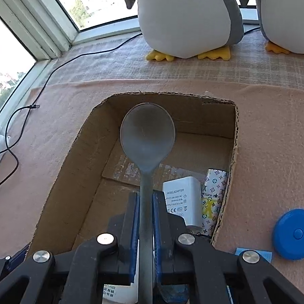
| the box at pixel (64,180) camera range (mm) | 218 |
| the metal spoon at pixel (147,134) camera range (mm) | 138 |
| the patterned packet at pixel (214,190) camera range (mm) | 190 |
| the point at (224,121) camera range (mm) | 202 |
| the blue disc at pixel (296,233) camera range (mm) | 143 |
